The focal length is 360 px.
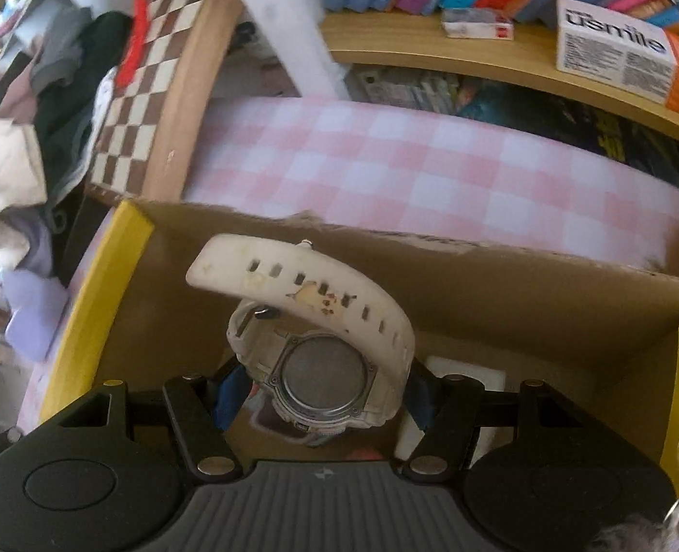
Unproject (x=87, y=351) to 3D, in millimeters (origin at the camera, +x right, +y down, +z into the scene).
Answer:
(-119, 36, 138)

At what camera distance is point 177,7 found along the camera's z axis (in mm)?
251

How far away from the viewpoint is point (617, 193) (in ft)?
0.611

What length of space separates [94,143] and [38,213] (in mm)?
119

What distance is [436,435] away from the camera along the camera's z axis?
6.5 cm

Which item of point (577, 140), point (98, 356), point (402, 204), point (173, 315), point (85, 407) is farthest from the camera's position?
point (577, 140)

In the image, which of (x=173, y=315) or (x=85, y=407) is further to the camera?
(x=173, y=315)

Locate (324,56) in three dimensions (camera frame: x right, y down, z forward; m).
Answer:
(-0.011, -0.191, 0.273)

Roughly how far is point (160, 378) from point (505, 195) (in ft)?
0.790

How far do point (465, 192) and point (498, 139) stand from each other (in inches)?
2.13

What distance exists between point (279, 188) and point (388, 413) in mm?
212

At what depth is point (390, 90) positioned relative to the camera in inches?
13.14

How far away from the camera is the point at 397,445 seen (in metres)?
0.178

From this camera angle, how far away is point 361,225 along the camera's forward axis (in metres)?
0.243

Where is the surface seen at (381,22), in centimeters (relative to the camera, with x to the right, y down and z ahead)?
(4.1, -23.0, 26.9)

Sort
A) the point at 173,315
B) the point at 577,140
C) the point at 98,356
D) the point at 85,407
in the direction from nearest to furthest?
1. the point at 85,407
2. the point at 98,356
3. the point at 173,315
4. the point at 577,140

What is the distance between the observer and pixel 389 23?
26.5cm

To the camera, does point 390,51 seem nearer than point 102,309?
No

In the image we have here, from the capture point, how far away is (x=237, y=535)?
1.58 inches

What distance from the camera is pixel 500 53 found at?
0.699ft

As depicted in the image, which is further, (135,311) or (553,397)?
(135,311)

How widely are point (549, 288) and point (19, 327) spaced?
18.46 inches

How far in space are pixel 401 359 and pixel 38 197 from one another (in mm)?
416
